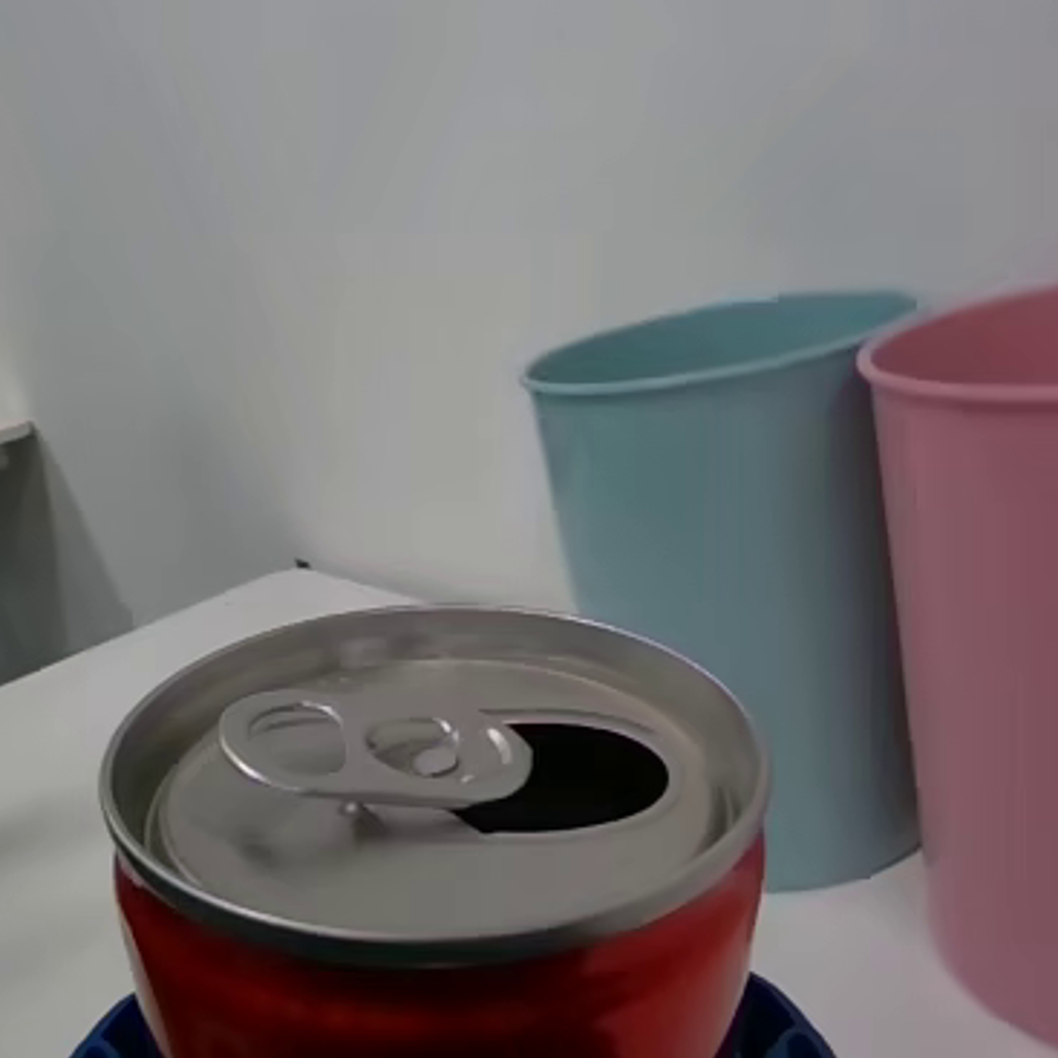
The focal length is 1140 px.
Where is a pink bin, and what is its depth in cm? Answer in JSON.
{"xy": [1016, 471], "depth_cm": 30.1}
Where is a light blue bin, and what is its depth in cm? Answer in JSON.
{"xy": [736, 491], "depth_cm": 40.8}
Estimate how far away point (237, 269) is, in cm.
95.5
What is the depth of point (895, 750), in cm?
45.6
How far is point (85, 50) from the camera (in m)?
1.024
